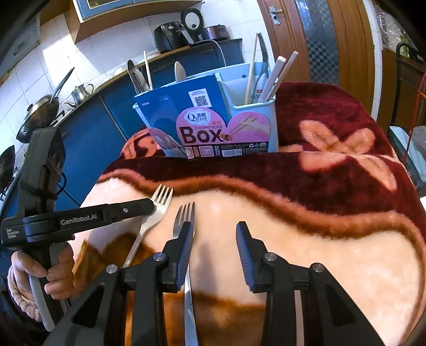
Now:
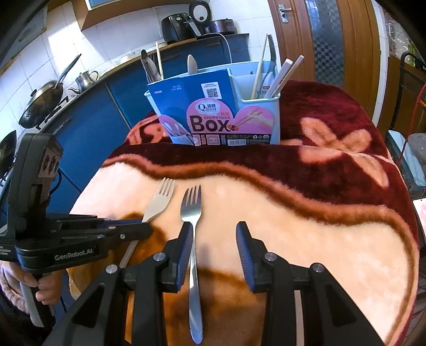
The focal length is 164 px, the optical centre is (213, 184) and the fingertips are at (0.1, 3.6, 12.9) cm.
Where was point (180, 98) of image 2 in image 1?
[168, 109]
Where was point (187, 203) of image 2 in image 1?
[180, 221]
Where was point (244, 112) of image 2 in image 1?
[237, 119]
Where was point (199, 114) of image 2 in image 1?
[189, 125]
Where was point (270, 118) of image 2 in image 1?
[266, 123]
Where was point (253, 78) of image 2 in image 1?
[245, 82]
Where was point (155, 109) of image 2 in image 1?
[144, 122]
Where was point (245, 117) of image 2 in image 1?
[239, 125]
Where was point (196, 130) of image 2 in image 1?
[188, 141]
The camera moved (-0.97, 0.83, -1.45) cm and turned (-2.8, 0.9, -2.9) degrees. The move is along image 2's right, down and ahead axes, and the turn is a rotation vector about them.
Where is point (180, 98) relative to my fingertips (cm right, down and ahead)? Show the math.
Match in image 1: (168, 109)
Lens distortion: large, but it mostly cancels out here
Without the rotation = (168, 109) rotated by (2.8, -0.9, 2.9) degrees = (168, 96)
Disparity in x = 168 − 180 = -12 px
Pixels from centre = 168 − 213 = -45 px
Depth = (focal length × move right − pixels from centre × move ahead) ÷ disparity = (164 × (-0.97) − (-45) × (-1.45)) ÷ (-12) = (-159.08 − 65.25) ÷ (-12) = -224.33 ÷ (-12) = 18.7 cm
Right of the camera ≈ -4.2 cm
Down from the camera ≈ -11.1 cm
From the fingertips = (right, down, depth) − fingertips = (-4.2, -11.1, 18.7) − (0.1, 3.6, 12.9) = (-4.3, -14.7, 5.8) cm
Between the fingers? no
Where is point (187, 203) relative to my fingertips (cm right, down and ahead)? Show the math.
Match in image 1: (180, 221)
Lens distortion: too large to triangulate
Depth by eye ≈ 17.9 cm
Right of the camera = (x − centre x) × depth ÷ focal length = (187 − 213) × 17.9 ÷ 164 = -2.8 cm
Down from the camera = (y − centre y) × depth ÷ focal length = (203 − 184) × 17.9 ÷ 164 = 2.1 cm
From the fingertips = (right, down, depth) − fingertips = (-2.8, 2.1, 17.9) − (0.1, 3.6, 12.9) = (-2.9, -1.5, 5.0) cm
Between the fingers? no
